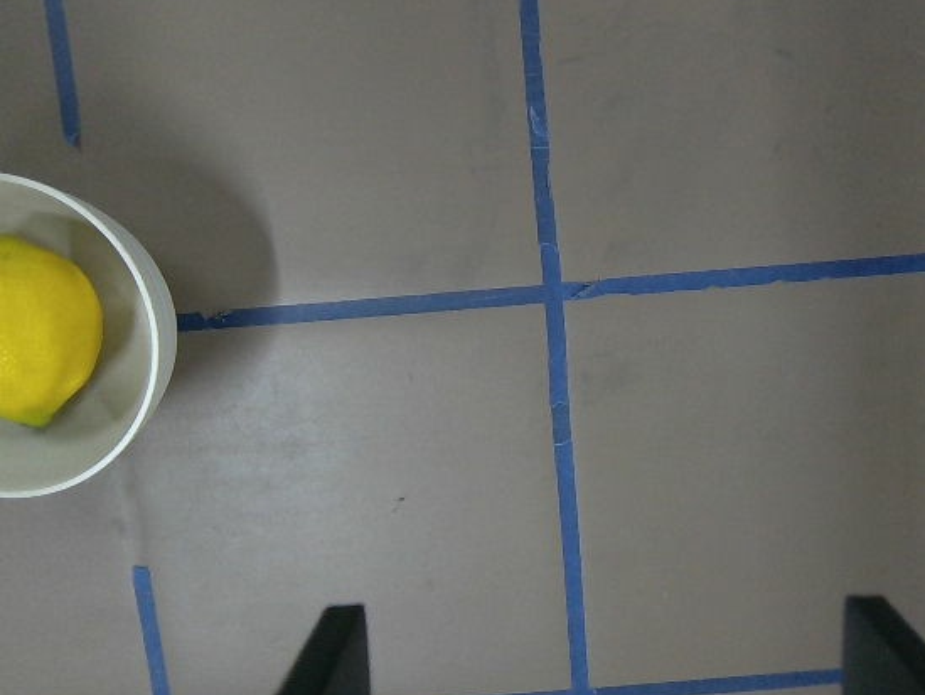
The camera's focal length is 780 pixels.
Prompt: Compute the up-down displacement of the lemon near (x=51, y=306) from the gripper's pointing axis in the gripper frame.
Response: 2 inches up.

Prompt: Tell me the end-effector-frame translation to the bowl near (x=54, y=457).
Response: 10 inches left; 1 inch down; 9 inches forward.

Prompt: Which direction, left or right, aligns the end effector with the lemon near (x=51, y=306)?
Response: Left.

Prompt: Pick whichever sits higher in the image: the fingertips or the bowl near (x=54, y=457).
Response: In the image, the bowl near (x=54, y=457) appears higher than the fingertips.

